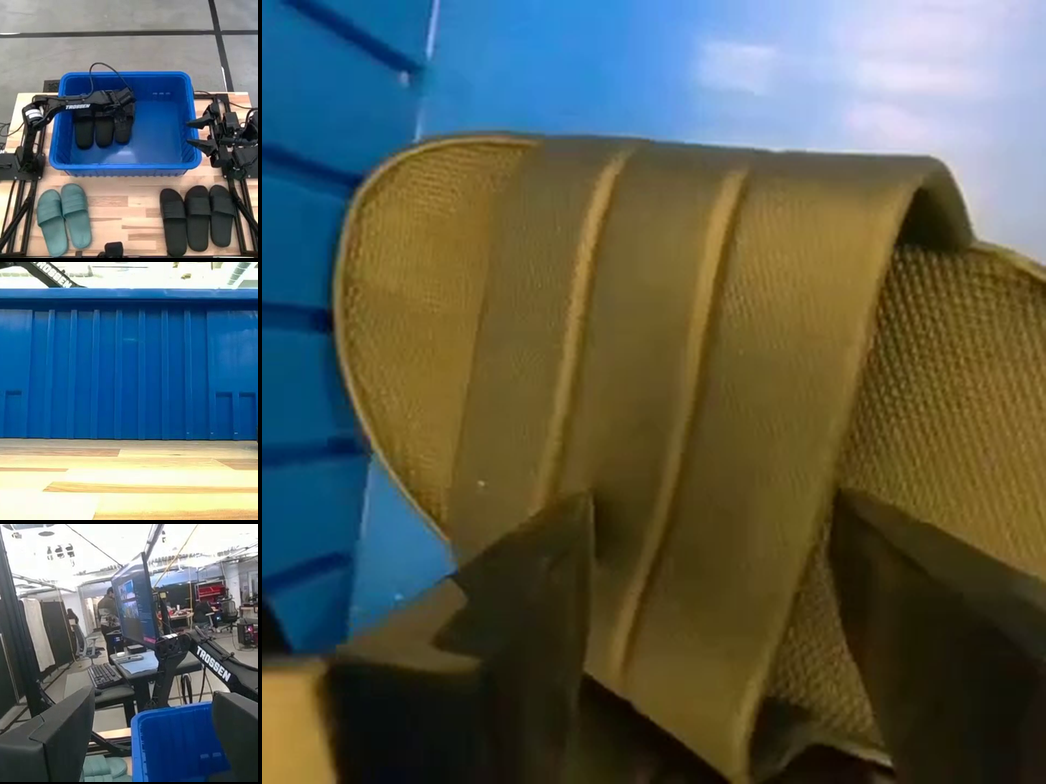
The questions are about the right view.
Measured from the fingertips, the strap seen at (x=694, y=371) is 2.4 centimetres away.
